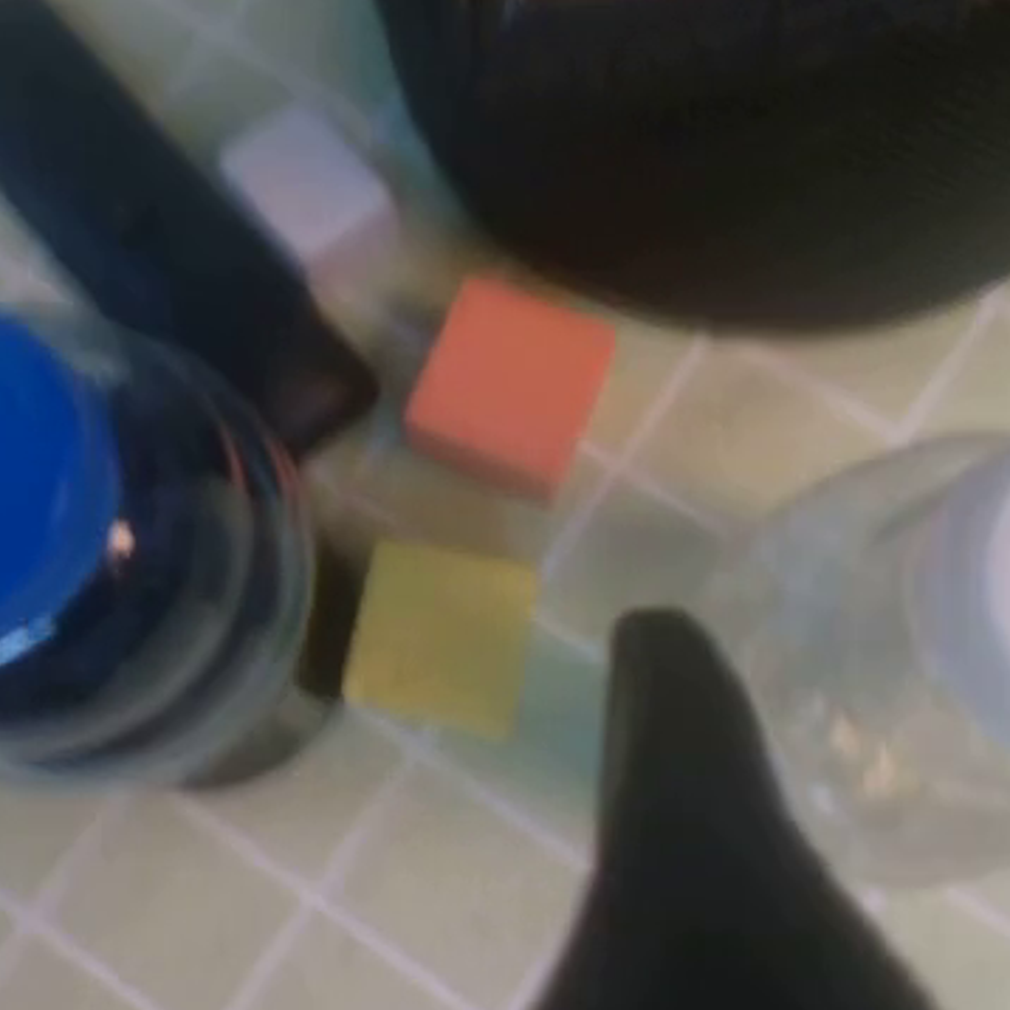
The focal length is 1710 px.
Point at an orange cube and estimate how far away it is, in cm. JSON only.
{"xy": [517, 370], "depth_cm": 37.0}
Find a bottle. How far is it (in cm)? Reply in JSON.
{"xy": [40, 531], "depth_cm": 19.1}
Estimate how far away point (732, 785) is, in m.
0.09
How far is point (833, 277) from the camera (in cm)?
38.5
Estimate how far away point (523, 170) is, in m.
0.39
